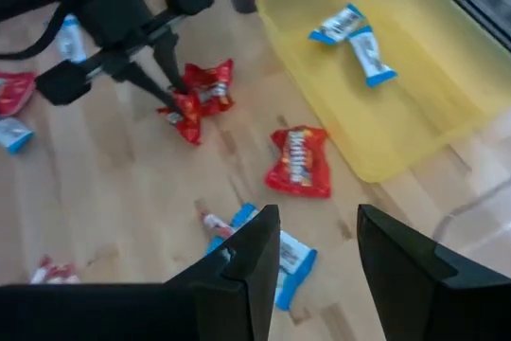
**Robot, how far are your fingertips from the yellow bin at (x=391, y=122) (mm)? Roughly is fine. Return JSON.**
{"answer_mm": 270}

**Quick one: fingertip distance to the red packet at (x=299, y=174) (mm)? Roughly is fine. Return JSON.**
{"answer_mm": 208}

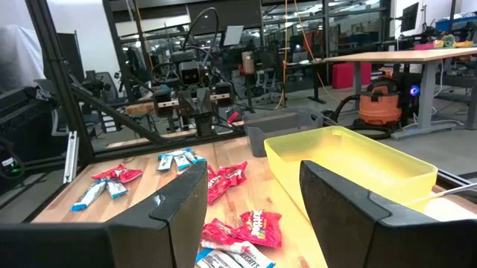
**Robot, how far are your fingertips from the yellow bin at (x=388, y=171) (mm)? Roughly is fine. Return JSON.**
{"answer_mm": 415}

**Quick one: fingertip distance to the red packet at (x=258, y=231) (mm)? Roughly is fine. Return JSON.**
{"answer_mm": 255}

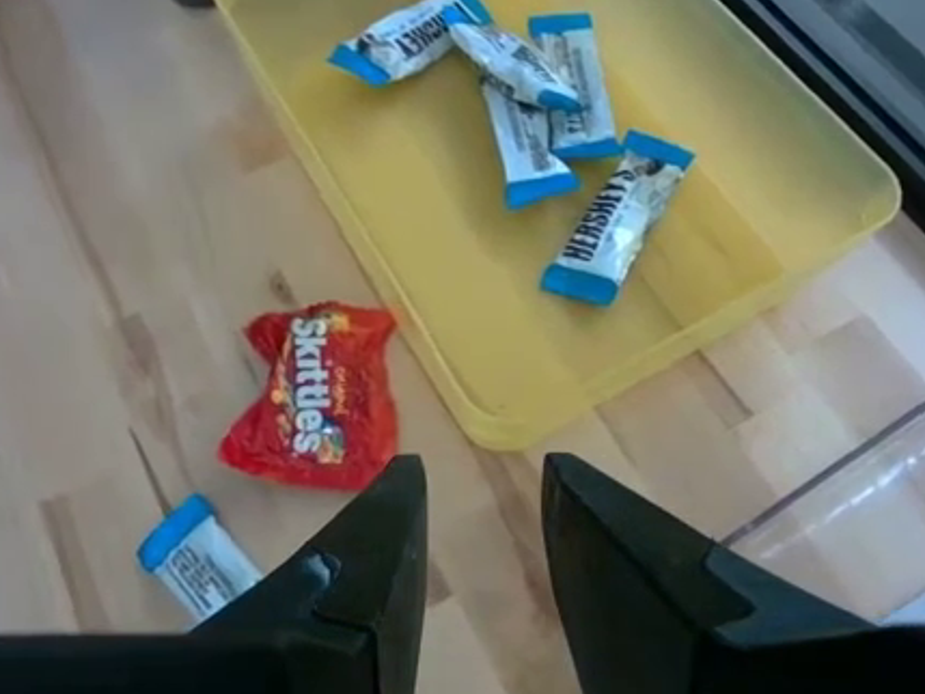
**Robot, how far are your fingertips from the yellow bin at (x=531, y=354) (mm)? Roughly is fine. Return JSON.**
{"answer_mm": 199}

